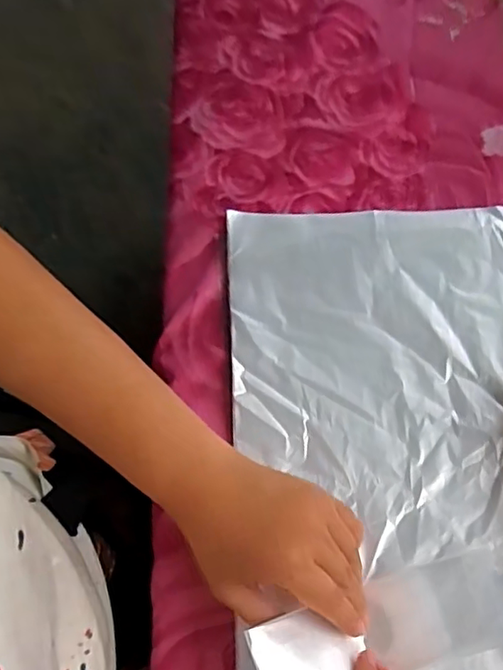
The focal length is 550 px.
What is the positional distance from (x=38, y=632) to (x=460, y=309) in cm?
32.7

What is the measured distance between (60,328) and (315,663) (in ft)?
0.74

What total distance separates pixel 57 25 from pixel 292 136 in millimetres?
1190

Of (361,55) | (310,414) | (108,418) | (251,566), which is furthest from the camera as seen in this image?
(361,55)

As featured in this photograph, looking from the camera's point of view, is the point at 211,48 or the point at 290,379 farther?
the point at 211,48

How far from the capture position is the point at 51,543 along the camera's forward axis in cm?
28.8

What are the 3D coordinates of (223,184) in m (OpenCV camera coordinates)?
(-0.014, -0.107, 0.473)

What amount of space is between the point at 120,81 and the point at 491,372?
1380mm

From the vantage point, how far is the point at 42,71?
5.045 ft

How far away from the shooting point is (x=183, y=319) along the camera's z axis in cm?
42.9

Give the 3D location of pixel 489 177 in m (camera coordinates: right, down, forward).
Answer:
(0.193, -0.120, 0.444)

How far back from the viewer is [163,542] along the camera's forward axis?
14.13 inches

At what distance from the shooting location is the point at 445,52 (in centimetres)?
49.2

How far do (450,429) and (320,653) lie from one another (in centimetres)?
17.0

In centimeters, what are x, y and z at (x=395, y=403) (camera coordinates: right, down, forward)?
(10.1, 4.9, 36.6)

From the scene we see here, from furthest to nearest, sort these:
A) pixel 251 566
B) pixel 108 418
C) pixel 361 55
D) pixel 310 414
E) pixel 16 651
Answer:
1. pixel 361 55
2. pixel 310 414
3. pixel 108 418
4. pixel 251 566
5. pixel 16 651

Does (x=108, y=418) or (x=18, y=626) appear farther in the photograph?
(x=108, y=418)

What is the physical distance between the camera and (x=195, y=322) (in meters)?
0.43

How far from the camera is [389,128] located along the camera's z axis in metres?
0.47

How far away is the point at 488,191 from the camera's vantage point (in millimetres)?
435

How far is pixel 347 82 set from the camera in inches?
19.40

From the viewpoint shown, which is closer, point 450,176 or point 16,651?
point 16,651

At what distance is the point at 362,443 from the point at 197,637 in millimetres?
165
